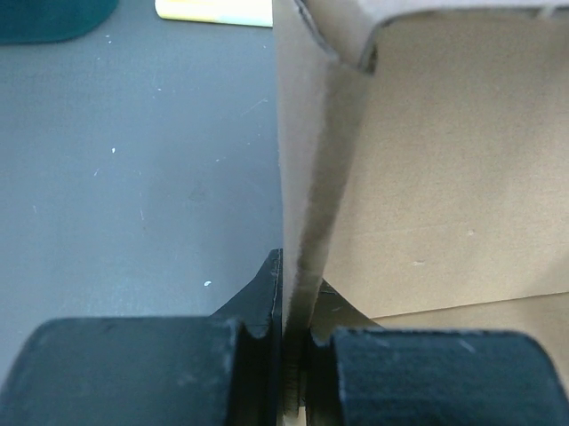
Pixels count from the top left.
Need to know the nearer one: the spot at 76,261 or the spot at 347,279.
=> the spot at 347,279
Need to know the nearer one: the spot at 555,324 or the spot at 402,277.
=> the spot at 402,277
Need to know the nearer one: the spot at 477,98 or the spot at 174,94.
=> the spot at 477,98
